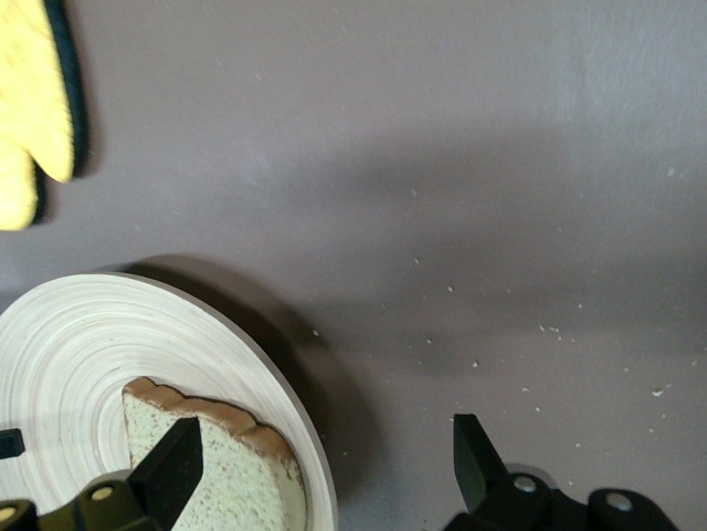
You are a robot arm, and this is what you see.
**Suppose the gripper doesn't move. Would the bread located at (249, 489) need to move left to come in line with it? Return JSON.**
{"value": false}

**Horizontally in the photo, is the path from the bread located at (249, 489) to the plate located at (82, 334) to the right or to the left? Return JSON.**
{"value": "left"}

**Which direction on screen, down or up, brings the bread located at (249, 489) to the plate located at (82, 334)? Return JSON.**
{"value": "up"}

